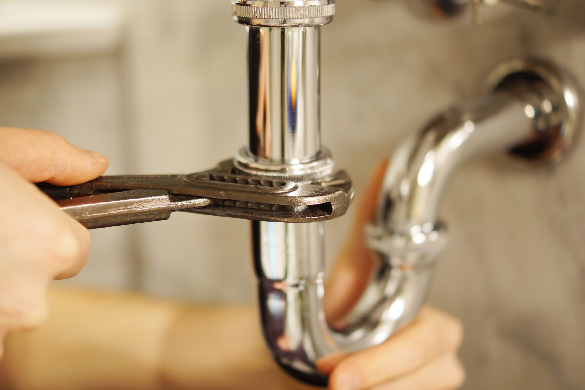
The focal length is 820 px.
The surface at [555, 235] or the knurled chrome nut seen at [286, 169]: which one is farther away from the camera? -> the surface at [555, 235]
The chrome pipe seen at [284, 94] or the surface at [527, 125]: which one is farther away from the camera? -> the surface at [527, 125]
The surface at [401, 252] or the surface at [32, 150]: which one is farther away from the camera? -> the surface at [401, 252]
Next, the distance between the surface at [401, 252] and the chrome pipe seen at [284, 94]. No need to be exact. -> about 13 cm
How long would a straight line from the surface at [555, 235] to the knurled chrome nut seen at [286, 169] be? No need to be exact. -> about 23 cm
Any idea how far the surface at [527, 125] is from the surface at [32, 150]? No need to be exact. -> about 27 cm
